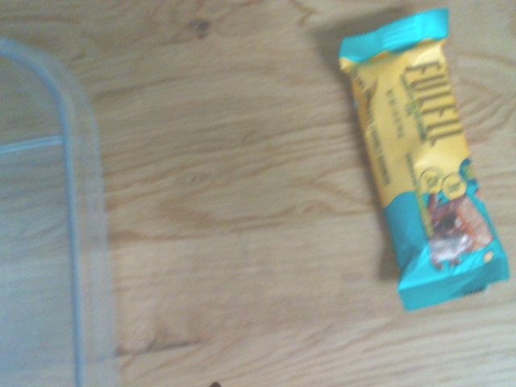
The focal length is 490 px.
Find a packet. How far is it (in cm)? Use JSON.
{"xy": [450, 254], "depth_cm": 22.6}
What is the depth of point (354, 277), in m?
0.247
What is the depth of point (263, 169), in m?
0.254
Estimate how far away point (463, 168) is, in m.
0.232
